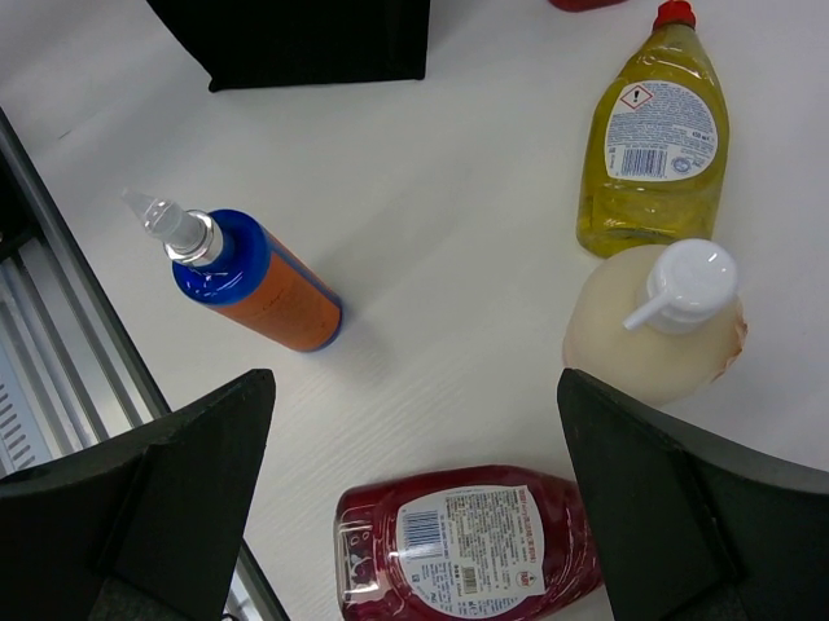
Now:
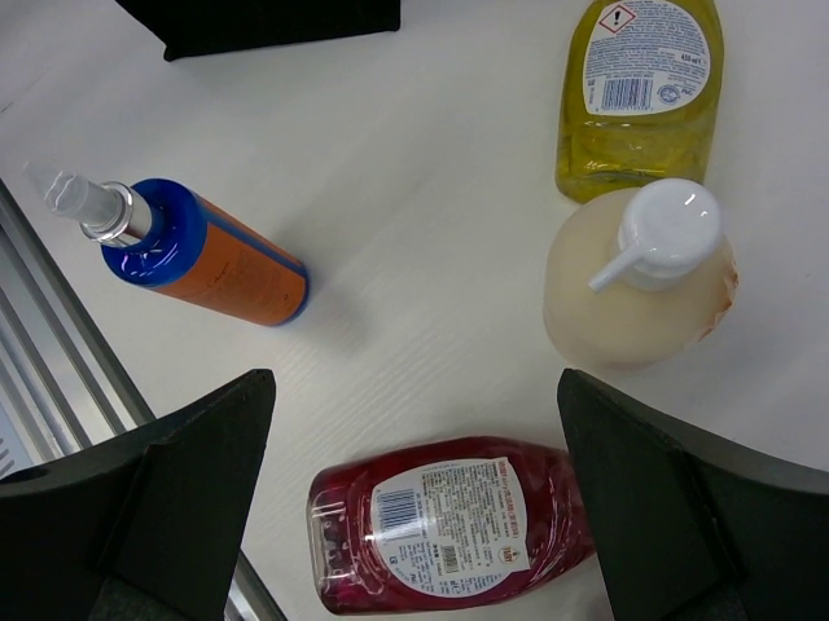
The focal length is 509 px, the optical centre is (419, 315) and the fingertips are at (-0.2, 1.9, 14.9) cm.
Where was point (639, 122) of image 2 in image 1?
[654, 187]
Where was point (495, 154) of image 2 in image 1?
[520, 207]
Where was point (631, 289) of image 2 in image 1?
[655, 331]
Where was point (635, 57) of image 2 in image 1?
[651, 131]
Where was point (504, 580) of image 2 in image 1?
[520, 603]
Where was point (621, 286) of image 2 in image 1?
[647, 328]
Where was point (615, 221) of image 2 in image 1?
[644, 273]
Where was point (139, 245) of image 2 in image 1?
[208, 266]
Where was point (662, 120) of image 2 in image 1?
[675, 187]
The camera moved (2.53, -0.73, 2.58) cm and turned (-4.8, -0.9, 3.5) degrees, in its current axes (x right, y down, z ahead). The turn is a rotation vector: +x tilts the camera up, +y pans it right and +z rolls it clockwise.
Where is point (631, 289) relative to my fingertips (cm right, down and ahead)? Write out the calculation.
Match in image 1: (655, 331)
Lens distortion: small
Corrected for the turn = (655, 331) rotated by (4.8, 0.9, -3.5) degrees = (665, 273)
Disparity in x = 665 − 631 = 34 px
Pixels from centre = 665 − 419 = 246 px
Depth = (focal length × move right − pixels from centre × move ahead) / disparity = (509 × 2.53 − 246 × 2.58) / 34 = (1287.77 − 634.68) / 34 = 653.09 / 34 = 19.2 cm
Right of the camera = (x − centre x) × depth / focal length = (631 − 419) × 19.2 / 509 = 8.0 cm
Down from the camera = (y − centre y) × depth / focal length = (289 − 315) × 19.2 / 509 = -1.0 cm
Offset = (right, down, depth) − fingertips = (8.0, -1.0, 19.2) − (-0.2, 1.9, 14.9) = (8.2, -2.9, 4.3) cm
Between the fingers? no
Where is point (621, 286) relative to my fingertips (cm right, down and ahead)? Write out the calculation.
Match in image 1: (647, 328)
Lens distortion: small
Corrected for the turn = (647, 328) rotated by (4.8, 0.9, -3.5) degrees = (656, 271)
Disparity in x = 656 − 621 = 35 px
Pixels from centre = 656 − 419 = 237 px
Depth = (focal length × move right − pixels from centre × move ahead) / disparity = (509 × 2.53 − 237 × 2.58) / 35 = (1287.77 − 611.46) / 35 = 676.31 / 35 = 19.3 cm
Right of the camera = (x − centre x) × depth / focal length = (621 − 419) × 19.3 / 509 = 7.7 cm
Down from the camera = (y − centre y) × depth / focal length = (286 − 315) × 19.3 / 509 = -1.1 cm
Offset = (right, down, depth) − fingertips = (7.7, -1.1, 19.3) − (-0.2, 1.9, 14.9) = (7.9, -3.0, 4.4) cm
Between the fingers? no
